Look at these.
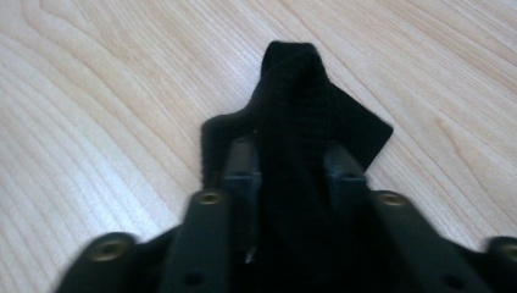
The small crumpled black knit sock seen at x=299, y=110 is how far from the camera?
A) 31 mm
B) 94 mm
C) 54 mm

B) 94 mm

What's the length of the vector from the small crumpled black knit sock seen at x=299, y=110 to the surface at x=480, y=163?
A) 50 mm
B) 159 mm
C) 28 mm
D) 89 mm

D) 89 mm

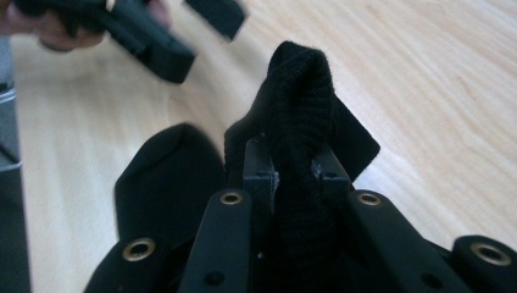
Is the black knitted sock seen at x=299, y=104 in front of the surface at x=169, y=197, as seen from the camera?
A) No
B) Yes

B) Yes

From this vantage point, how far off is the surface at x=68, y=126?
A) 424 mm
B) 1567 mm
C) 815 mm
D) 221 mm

D) 221 mm

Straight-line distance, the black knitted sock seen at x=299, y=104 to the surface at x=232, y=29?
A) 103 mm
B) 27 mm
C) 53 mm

A) 103 mm

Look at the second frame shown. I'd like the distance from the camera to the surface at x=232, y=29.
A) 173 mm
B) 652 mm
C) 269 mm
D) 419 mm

A) 173 mm

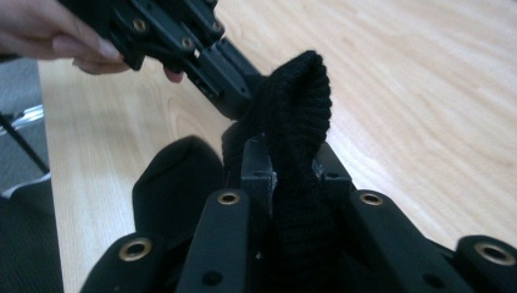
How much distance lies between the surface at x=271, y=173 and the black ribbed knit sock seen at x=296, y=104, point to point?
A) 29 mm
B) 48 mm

A) 29 mm

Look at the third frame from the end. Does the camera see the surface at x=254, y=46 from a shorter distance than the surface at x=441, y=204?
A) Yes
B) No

B) No

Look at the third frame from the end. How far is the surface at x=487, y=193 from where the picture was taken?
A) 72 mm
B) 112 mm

B) 112 mm

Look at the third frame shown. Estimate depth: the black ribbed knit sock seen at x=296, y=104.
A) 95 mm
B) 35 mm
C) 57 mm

A) 95 mm

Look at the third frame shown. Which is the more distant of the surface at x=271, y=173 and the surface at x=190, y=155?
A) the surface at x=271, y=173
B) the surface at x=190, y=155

B) the surface at x=190, y=155

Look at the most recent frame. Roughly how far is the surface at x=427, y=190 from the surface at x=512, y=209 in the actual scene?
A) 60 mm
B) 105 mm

A) 60 mm

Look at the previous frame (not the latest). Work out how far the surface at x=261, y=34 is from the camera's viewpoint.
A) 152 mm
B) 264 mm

B) 264 mm

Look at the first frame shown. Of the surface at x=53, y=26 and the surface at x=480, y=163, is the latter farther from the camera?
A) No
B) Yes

A) No

